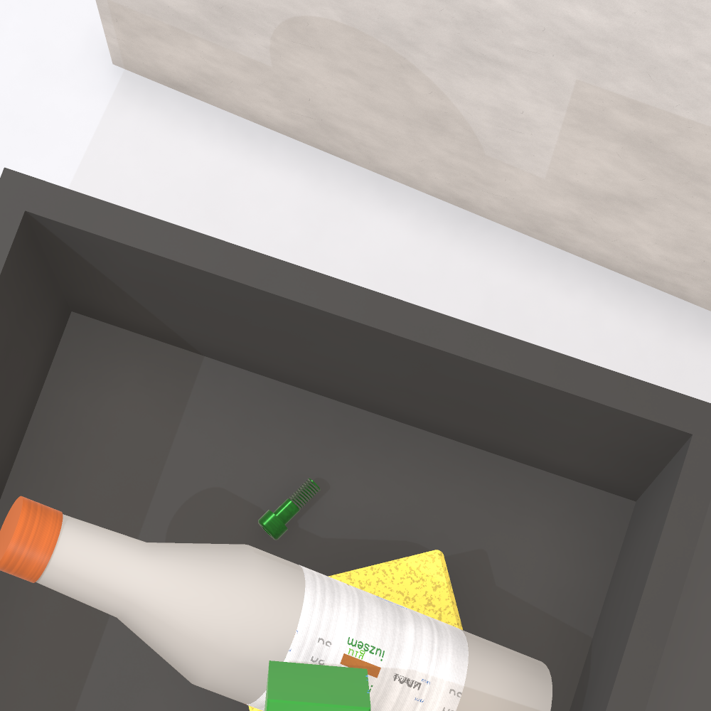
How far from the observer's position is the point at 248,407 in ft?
3.455

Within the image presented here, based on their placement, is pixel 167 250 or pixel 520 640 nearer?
pixel 167 250

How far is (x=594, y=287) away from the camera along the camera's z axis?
72.50 inches

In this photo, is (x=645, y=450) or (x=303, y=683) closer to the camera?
(x=303, y=683)

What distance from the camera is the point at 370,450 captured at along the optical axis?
1.049 m

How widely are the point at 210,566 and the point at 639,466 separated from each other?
191 mm

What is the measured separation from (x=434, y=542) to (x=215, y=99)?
2.864 feet

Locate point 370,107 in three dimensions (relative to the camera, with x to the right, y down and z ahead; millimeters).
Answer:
(11, -184, 1710)

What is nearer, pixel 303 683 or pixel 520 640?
pixel 303 683

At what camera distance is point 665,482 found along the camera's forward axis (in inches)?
36.55

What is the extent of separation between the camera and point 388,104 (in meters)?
1.686

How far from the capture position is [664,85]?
143.1cm

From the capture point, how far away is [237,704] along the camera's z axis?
102.4cm

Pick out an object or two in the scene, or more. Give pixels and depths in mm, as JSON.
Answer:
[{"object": "bolt", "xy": [287, 510], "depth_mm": 1033}]

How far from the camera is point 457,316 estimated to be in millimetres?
1835

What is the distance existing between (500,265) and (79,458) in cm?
84.2

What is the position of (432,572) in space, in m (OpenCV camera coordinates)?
(0.034, 0.094, 1.004)

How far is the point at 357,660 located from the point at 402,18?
68.5 cm
